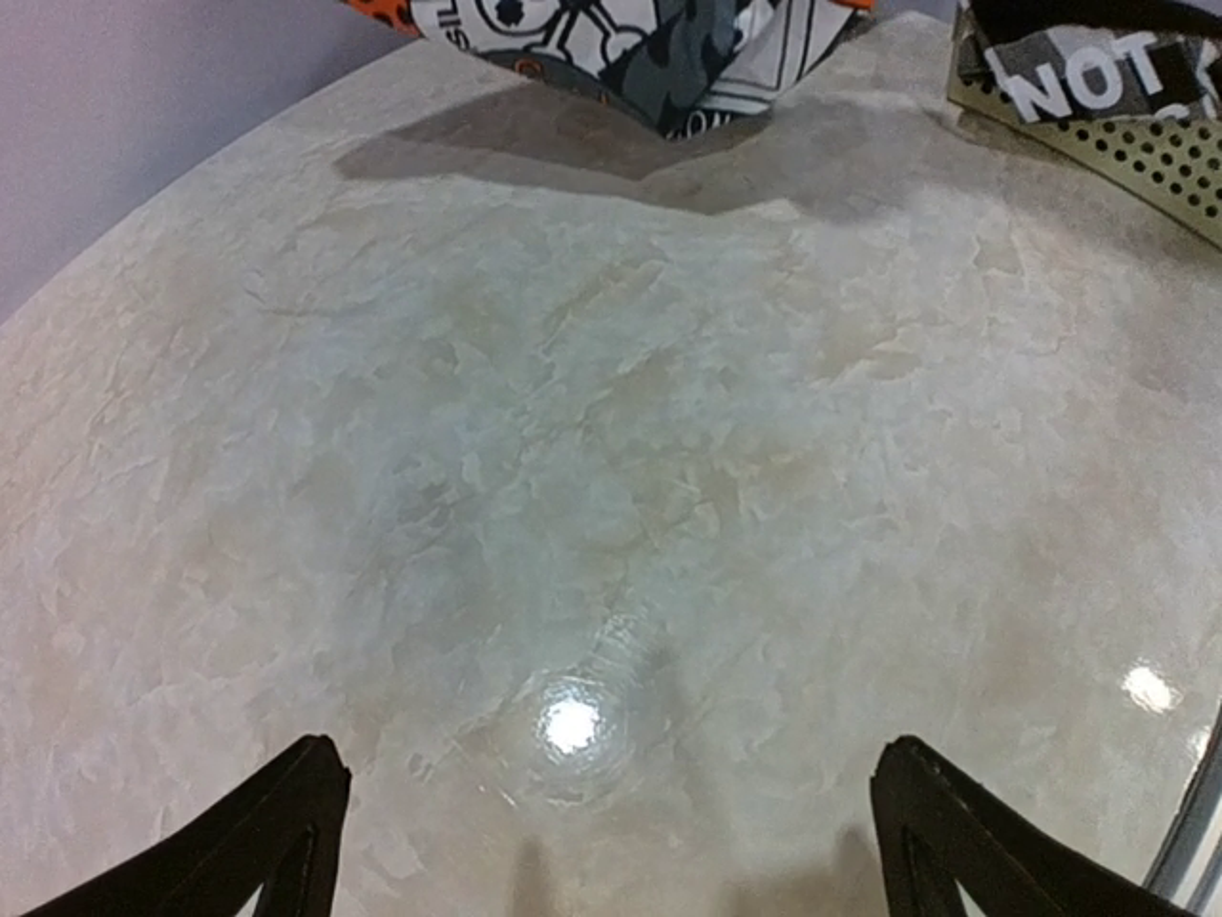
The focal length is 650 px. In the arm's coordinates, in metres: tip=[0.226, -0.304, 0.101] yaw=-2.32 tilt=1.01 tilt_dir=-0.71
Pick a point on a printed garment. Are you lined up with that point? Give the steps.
Printed garment: pixel (1066, 58)
Where the gripper would land if it went straight down: (628, 804)
Offset right in the image ~ 0.262 m
Offset up in the image ~ 0.325 m
Image right, in the arm's axes = (cos(yaw), sin(yaw)) = (cos(-2.32), sin(-2.32)) = (-0.681, -0.732)
Image up, in the arm's axes = (-sin(yaw), cos(yaw)) = (0.732, -0.681)
Move = offset right * image right + offset up * image up = 0.262 * (-0.681, -0.732) + 0.325 * (0.732, -0.681) = (0.059, -0.413) m
New position = tip + move = (0.226, -0.304) + (0.059, -0.413) = (0.285, -0.717) m
Distance to move = sqrt(0.059**2 + (-0.413)**2) = 0.417 m
Lined up (within 0.02 m)? 0.417 >= 0.02, so no
